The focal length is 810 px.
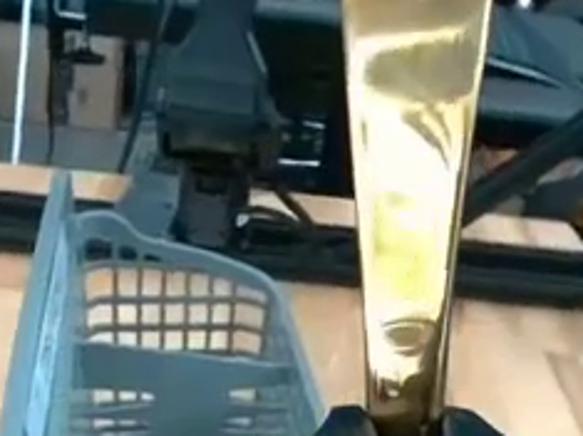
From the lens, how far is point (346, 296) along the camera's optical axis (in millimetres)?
630

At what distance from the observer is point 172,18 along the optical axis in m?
0.901

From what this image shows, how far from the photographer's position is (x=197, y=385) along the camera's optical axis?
0.327m

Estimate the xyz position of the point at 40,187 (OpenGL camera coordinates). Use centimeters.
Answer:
(-22.8, 2.7, -74.1)

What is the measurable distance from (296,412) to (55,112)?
305.8 centimetres

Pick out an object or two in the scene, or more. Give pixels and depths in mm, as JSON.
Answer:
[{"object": "gold knife", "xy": [418, 127], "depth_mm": 102}]

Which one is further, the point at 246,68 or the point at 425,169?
the point at 246,68

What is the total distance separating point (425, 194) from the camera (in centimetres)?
10.1

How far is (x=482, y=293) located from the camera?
2.124 feet

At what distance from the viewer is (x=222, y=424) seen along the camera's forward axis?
332 mm

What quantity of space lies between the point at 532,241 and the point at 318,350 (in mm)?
308

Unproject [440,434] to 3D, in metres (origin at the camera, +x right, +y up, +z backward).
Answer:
(0.018, -0.027, -0.096)

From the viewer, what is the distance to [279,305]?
34.5 cm

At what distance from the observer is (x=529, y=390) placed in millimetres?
539

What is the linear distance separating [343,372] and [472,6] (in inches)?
17.82

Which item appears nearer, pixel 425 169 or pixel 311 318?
pixel 425 169
